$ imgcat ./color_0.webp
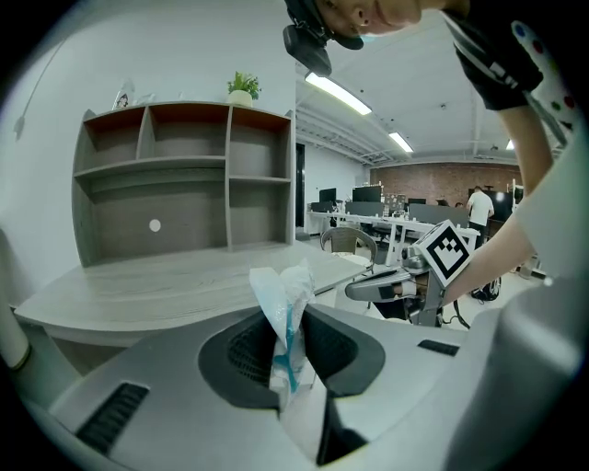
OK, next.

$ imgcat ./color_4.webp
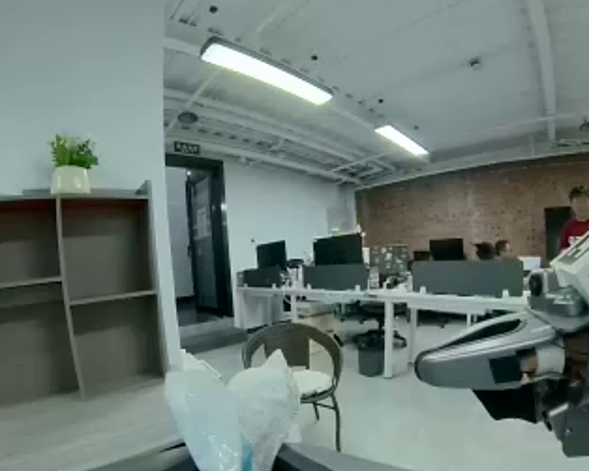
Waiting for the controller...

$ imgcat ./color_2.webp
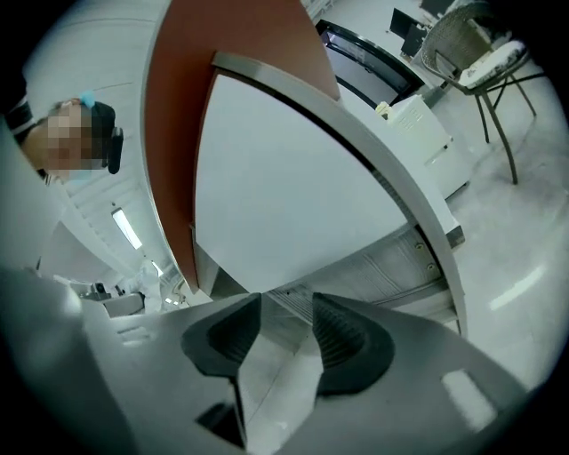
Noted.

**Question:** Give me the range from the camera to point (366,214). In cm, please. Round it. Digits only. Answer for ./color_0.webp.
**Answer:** 234

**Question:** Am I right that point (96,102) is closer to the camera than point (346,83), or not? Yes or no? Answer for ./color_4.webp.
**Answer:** yes

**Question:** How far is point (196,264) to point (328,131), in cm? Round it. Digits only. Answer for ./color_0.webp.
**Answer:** 422

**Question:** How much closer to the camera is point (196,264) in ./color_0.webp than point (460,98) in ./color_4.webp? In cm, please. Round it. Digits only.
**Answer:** 299

